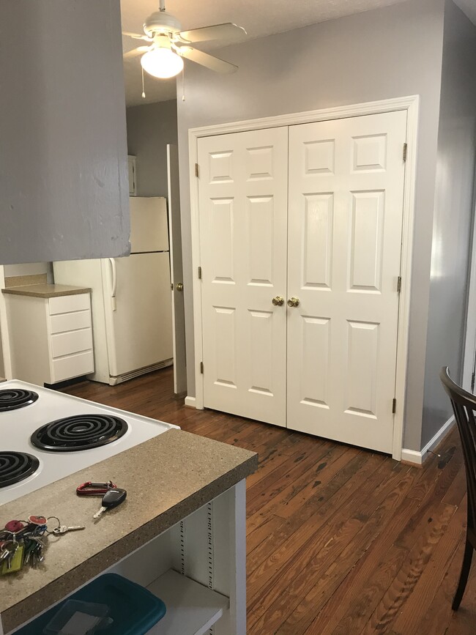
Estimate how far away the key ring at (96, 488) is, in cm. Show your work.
Endpoints: (76, 489), (115, 488)
Physical size: about 8.1 cm
Size in pixels = sqrt((115 - 76)^2 + (489 - 488)^2) = 39 px
Focal length: about 510 px
Depth = focal length * physical size / size in pixels = 510 * 8.1 / 39 = 105.9 cm
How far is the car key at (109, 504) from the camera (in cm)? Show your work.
Endpoints: (93, 515), (126, 494)
Physical size: about 7.6 cm
Size in pixels = sqrt((126 - 93)^2 + (515 - 494)^2) = 39 px
Depth = focal length * physical size / size in pixels = 510 * 7.6 / 39 = 99.4 cm
